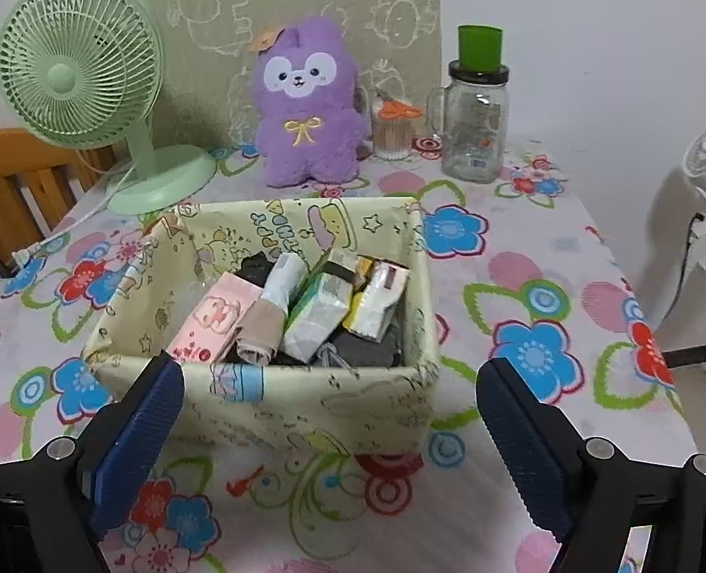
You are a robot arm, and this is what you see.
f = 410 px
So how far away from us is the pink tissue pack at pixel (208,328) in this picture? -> Somewhere near 26.3 centimeters.
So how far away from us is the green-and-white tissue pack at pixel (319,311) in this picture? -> Somewhere near 24.3 centimeters.
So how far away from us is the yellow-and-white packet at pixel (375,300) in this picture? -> Somewhere near 24.9 centimeters.
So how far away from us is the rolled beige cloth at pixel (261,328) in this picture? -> Somewhere near 24.0 centimeters.
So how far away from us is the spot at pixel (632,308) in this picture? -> Somewhere near 32.1 centimeters.
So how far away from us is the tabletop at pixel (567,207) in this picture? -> Somewhere near 43.6 centimeters.
